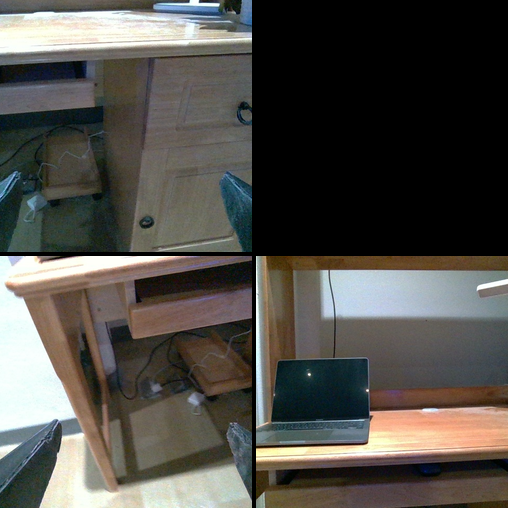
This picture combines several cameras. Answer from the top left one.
What forward distance along the tool axis separates the fingertips from the drawer at (221, 91) (centimeters)?
Roughly 34.9 cm.
How much do the fingers need to go left or right to get in line with the drawer at (221, 91) (centimeters)?
Right 21.8 cm.
